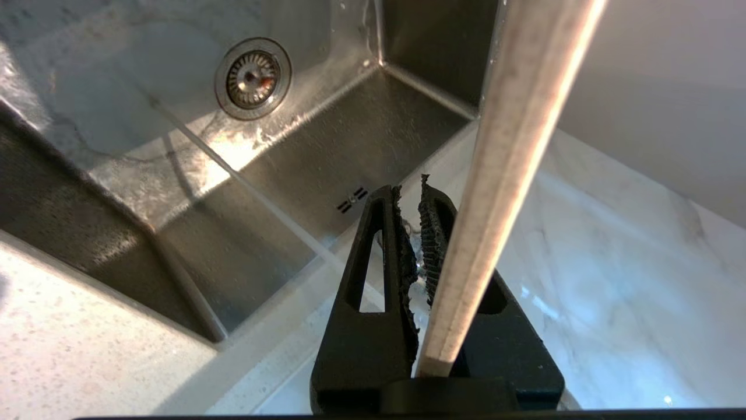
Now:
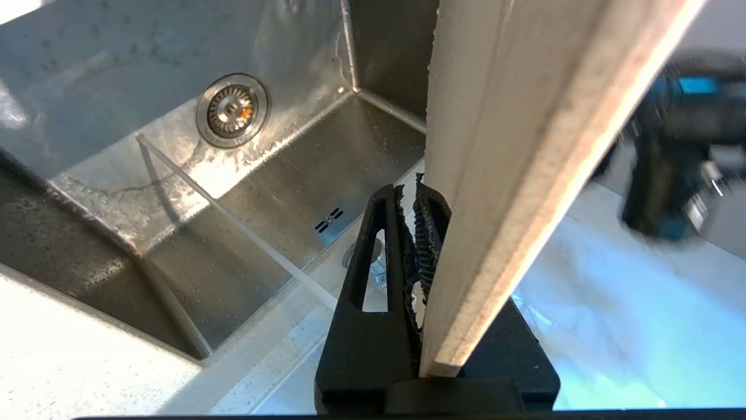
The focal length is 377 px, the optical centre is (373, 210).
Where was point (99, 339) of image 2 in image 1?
[111, 318]
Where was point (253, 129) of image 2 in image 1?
[274, 101]
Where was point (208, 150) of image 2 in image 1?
[227, 122]
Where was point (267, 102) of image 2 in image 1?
[290, 72]
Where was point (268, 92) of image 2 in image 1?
[291, 61]
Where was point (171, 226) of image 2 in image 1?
[186, 201]
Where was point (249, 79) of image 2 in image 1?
[272, 44]
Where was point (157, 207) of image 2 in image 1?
[172, 181]
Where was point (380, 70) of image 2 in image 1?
[410, 41]
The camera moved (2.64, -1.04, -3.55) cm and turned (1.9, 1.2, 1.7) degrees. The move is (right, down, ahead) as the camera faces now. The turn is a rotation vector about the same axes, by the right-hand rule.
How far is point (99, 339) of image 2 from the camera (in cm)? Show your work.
In image 1: (111, 318)
Lens distortion: small
With the camera's turn undone = (111, 318) rotated by (-1.9, -1.2, -1.7) degrees = (100, 341)
Shift in y = 341 - 339 = 2 px, too small to triangulate
Depth ≈ 31.6 cm
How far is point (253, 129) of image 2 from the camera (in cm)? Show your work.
In image 1: (274, 101)
Lens distortion: small
With the camera's turn undone = (274, 101) rotated by (-1.9, -1.2, -1.7) degrees = (263, 117)
Shift in y = 117 - 129 = -12 px
Pixels from centre = 117 - 210 = -93 px
Depth = (focal length × move down - pixels from centre × move ahead) / shift = (377 × (-1.04) - (-93) × (-3.55)) / (-12) = (-392.08 - 330.15) / (-12) = -722.23 / (-12) = 60.2 cm
